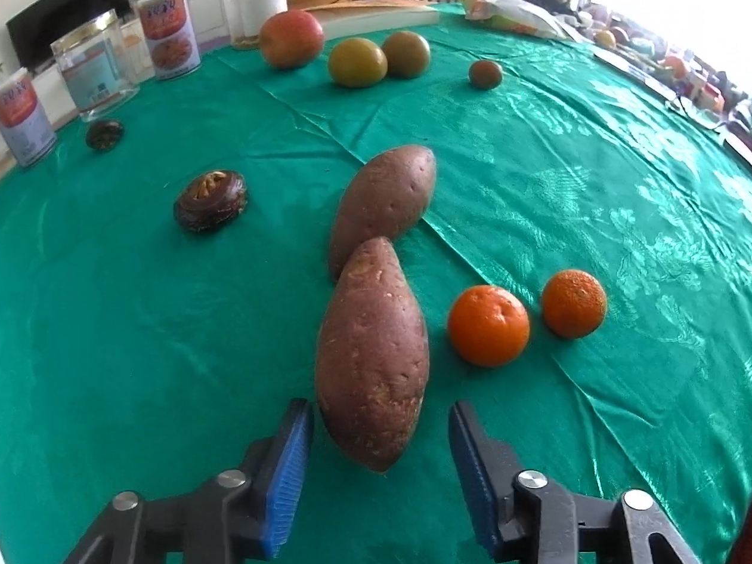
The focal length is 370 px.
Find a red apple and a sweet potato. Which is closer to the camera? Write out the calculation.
Red apple: pixel (291, 36), depth ≈ 26.9 cm
Sweet potato: pixel (371, 342), depth ≈ 11.4 cm
Compare the depths: 11.4 < 26.9
Closer to the camera: sweet potato
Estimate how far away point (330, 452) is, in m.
0.131
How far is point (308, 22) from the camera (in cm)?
26.8
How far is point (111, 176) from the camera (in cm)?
22.7
